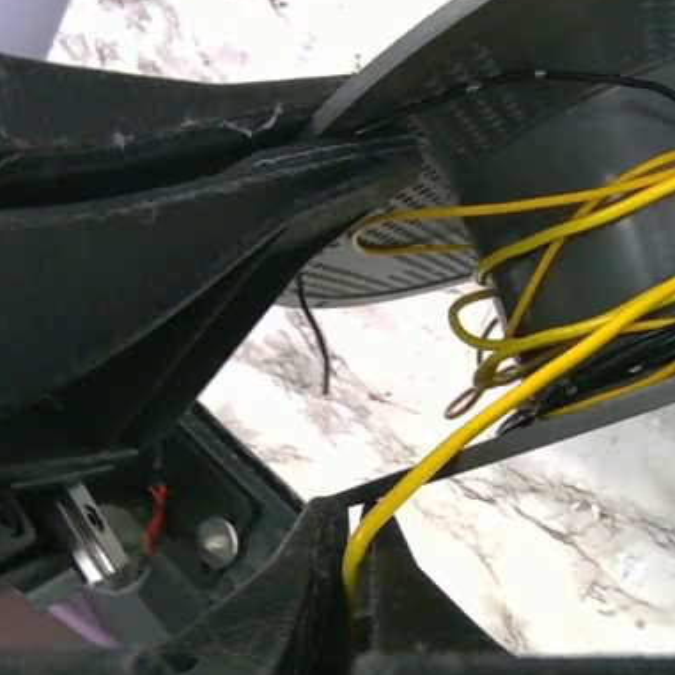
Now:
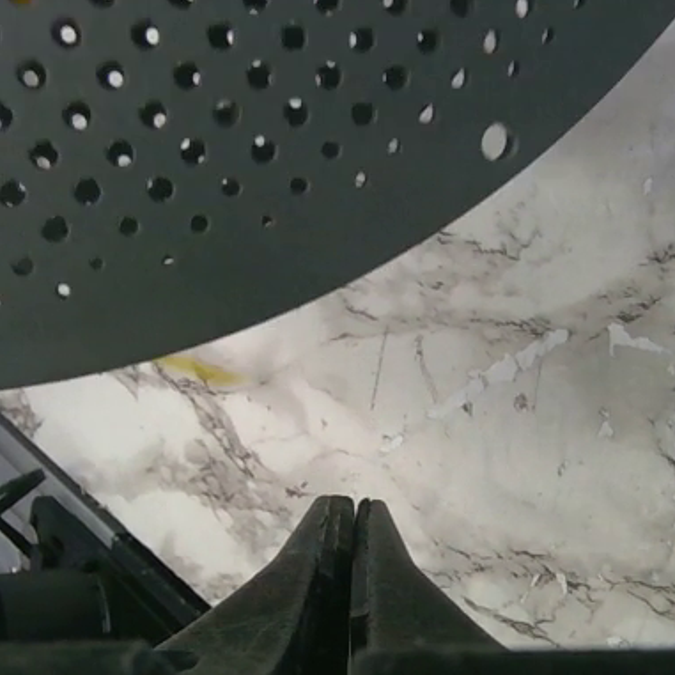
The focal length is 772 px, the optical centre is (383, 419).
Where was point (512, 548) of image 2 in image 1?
[563, 482]
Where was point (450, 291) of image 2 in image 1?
hidden
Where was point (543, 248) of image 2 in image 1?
hidden
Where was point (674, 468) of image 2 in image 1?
out of view
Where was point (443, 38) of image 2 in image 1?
moved
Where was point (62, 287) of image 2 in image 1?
moved
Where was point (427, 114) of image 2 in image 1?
moved
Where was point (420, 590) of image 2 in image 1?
on the gripper
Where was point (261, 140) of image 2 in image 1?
moved
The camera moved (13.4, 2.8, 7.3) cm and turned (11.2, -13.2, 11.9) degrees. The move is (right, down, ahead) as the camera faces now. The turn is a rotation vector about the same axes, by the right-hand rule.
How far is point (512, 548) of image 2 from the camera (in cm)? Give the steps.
In image 1: (563, 482)
Lens distortion: small
With the camera's turn undone = (563, 482) rotated by (-11.2, 13.2, -11.9) degrees = (801, 587)
Disparity in x = 801 − 512 = 289 px
Pixels from centre = 801 − 383 = 418 px
Depth = (focal length × move right − pixels from centre × move ahead) ÷ disparity = (772 × 13.4 − 418 × 7.3) ÷ 289 = (10344.8 − 3051.4) ÷ 289 = 7293.4 ÷ 289 = 25.2 cm
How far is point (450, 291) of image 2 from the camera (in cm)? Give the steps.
In image 1: hidden, so can't triangulate
Estimated depth ≈ 27.1 cm
